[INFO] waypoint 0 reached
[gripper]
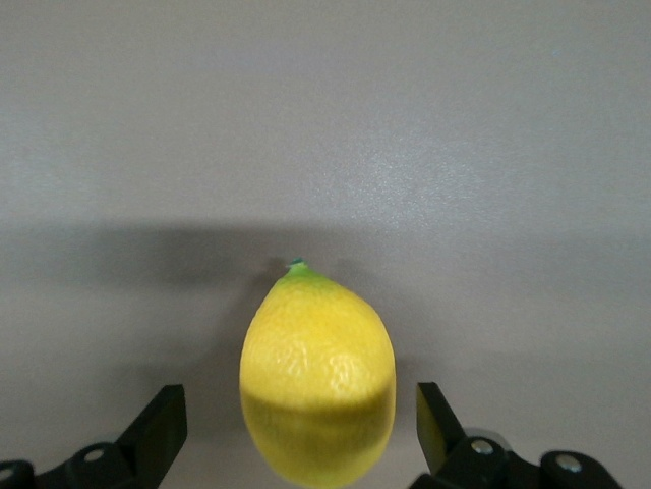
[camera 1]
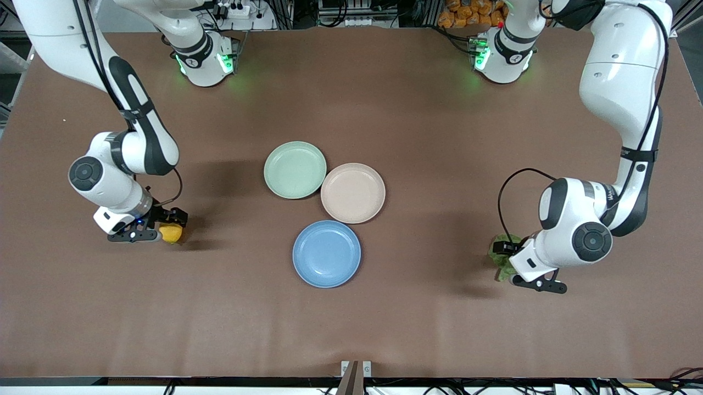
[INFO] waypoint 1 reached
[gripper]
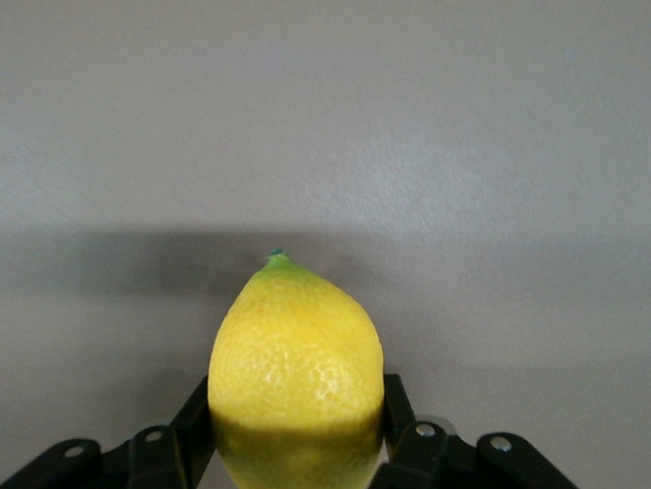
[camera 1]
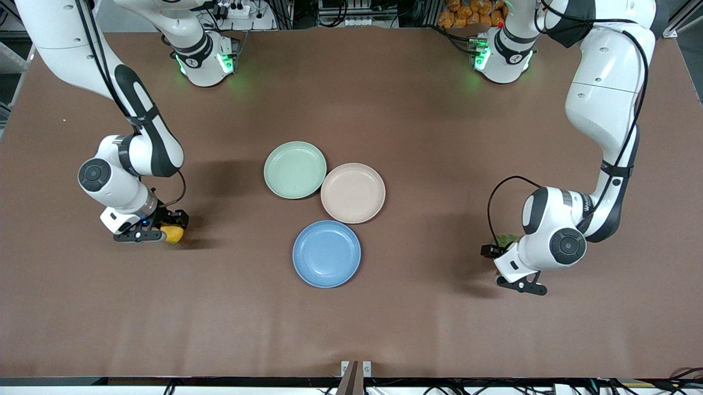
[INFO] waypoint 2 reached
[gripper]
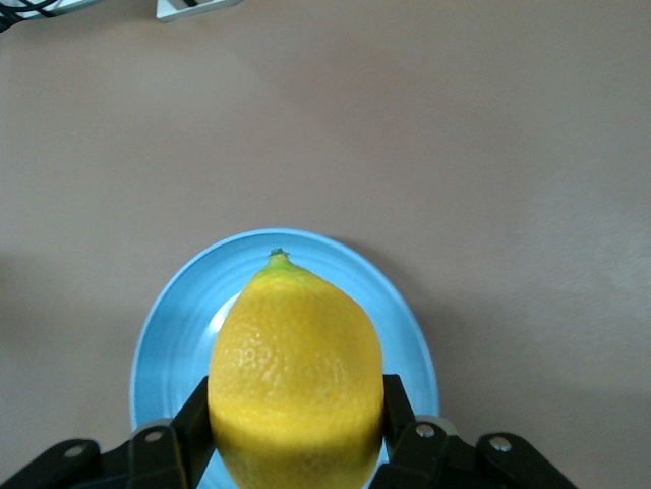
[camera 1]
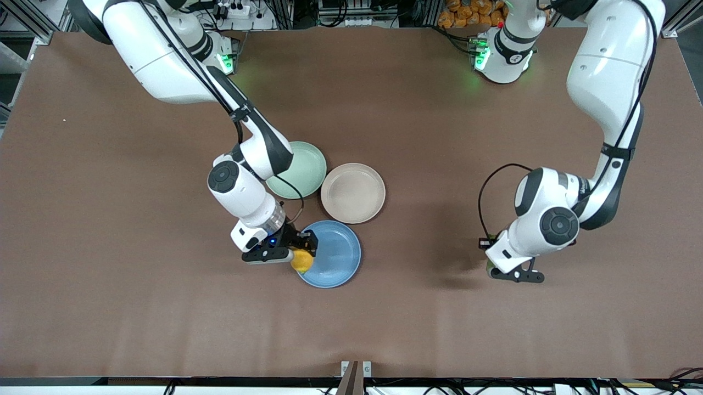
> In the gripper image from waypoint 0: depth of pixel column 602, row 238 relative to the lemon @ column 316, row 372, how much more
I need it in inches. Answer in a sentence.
The difference in camera distance, pixel column 602, row 238 minus the lemon @ column 316, row 372, is 2.0 inches.
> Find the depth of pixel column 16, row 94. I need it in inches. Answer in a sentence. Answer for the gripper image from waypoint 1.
Pixel column 16, row 94 is at a depth of 6.5 inches.
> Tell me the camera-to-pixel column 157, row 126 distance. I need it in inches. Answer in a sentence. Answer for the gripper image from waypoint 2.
Pixel column 157, row 126 has a depth from the camera of 12.4 inches.
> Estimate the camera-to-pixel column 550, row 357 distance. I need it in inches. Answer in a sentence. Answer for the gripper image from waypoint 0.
The camera sees pixel column 550, row 357 at a depth of 7.4 inches.
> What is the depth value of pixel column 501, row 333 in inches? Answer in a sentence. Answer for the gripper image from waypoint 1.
The distance from the camera to pixel column 501, row 333 is 6.9 inches.
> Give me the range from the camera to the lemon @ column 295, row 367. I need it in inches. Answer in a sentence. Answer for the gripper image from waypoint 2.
The depth of the lemon @ column 295, row 367 is 4.5 inches.
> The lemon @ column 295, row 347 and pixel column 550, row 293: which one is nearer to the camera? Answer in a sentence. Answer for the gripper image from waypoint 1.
Of the lemon @ column 295, row 347 and pixel column 550, row 293, the one in front from the camera's view is the lemon @ column 295, row 347.
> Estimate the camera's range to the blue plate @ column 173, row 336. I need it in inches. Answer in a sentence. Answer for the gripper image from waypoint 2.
Measured from the camera, the blue plate @ column 173, row 336 is 10.5 inches away.
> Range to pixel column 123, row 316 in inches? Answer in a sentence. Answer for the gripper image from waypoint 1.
Measured from the camera, pixel column 123, row 316 is 6.8 inches away.
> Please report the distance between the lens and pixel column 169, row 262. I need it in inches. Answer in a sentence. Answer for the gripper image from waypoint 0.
The z-distance from the camera to pixel column 169, row 262 is 7.2 inches.
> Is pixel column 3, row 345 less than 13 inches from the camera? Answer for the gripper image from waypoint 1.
yes
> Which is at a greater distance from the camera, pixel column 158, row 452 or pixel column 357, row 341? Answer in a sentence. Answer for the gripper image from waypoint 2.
Of pixel column 158, row 452 and pixel column 357, row 341, the more remote from the camera is pixel column 357, row 341.
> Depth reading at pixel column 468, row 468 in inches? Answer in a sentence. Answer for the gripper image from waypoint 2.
Pixel column 468, row 468 has a depth from the camera of 4.1 inches.
